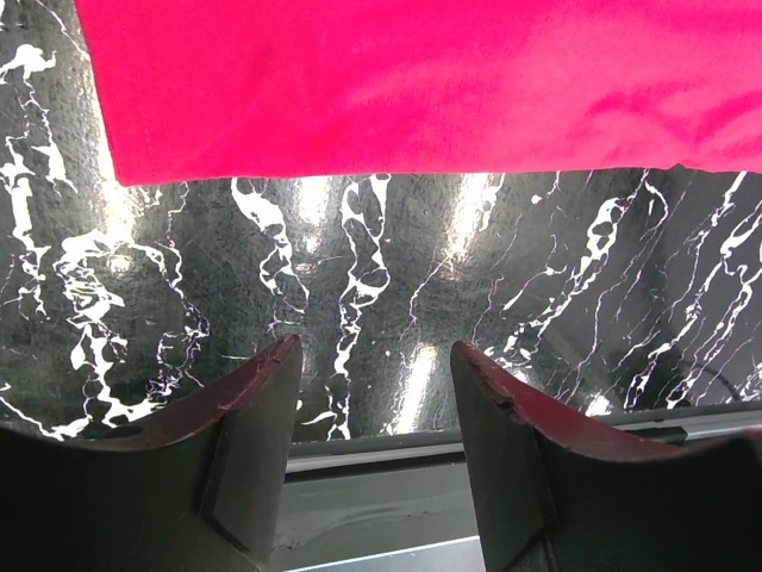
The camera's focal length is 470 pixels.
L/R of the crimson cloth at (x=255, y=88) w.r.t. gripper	Left.
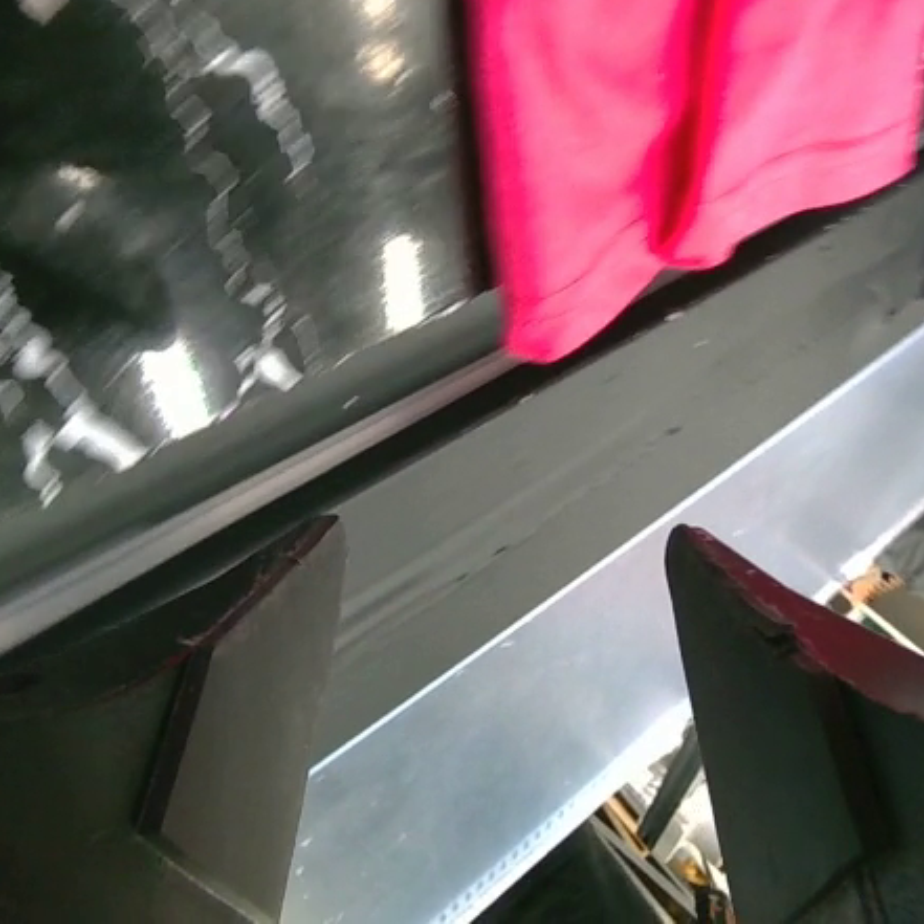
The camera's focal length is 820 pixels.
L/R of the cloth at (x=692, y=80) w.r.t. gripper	Right.
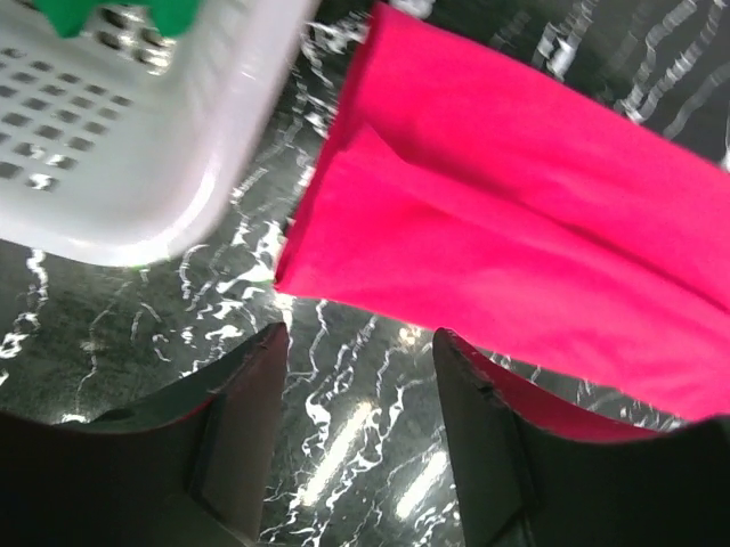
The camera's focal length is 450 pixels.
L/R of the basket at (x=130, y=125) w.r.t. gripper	Left.
